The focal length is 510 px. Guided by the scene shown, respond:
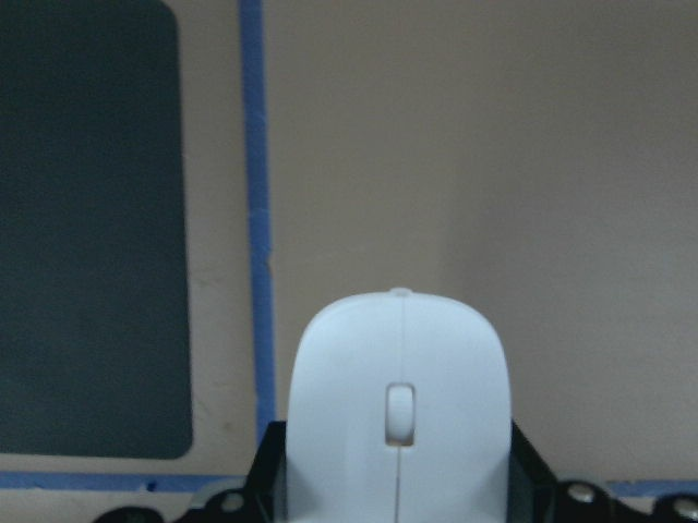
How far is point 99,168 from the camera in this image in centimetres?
22.2

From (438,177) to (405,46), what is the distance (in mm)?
58

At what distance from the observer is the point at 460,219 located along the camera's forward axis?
0.763ft

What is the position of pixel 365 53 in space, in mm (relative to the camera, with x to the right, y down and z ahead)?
(6, -89, 218)

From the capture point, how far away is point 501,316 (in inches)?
9.53

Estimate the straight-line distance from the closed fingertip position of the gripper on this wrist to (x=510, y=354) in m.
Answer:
0.11

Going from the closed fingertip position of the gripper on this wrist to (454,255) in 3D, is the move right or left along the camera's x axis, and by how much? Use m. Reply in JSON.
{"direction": "right", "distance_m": 0.036}

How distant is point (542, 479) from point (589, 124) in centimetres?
16.7

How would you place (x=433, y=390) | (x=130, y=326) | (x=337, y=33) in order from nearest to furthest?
(x=433, y=390), (x=337, y=33), (x=130, y=326)

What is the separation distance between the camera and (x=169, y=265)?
23.2 centimetres

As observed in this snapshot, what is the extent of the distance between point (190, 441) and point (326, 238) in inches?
4.81

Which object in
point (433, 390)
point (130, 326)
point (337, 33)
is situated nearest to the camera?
point (433, 390)

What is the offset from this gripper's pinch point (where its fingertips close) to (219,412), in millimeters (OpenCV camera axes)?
(-76, 16, 88)

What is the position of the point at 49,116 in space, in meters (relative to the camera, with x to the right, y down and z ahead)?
(-0.130, -0.063, 0.217)

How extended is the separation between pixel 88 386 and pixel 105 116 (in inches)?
4.98

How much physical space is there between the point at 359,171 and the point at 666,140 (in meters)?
0.14

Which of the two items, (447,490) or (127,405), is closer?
(447,490)

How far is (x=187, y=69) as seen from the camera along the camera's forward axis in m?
0.22

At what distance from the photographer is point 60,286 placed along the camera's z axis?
0.758ft

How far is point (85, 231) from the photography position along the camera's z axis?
22.7cm

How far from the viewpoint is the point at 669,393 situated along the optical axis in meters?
0.25

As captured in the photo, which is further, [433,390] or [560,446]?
[560,446]

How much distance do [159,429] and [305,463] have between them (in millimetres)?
148

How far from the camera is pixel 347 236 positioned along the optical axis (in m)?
0.23

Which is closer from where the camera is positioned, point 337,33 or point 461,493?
point 461,493

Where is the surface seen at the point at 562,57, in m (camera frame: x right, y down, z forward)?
(0.091, -0.089, 0.220)

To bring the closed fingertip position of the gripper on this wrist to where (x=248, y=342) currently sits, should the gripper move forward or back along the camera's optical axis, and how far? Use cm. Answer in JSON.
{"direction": "forward", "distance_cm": 8.1}
